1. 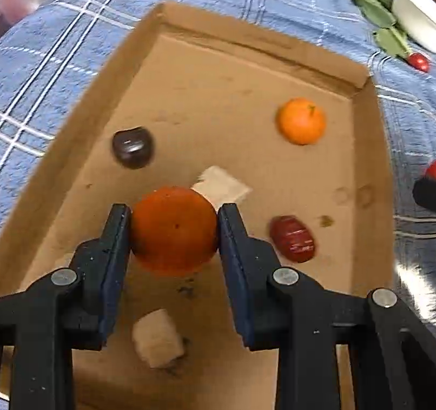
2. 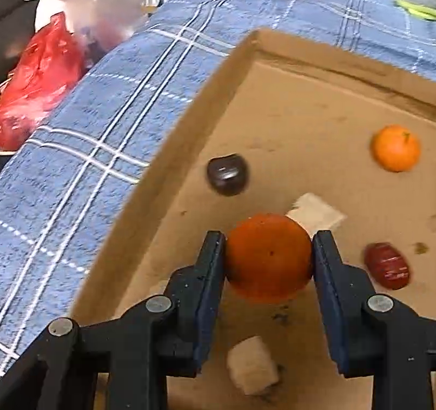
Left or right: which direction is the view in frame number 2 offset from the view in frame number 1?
left
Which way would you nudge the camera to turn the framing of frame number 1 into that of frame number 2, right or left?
left
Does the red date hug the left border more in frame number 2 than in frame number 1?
no
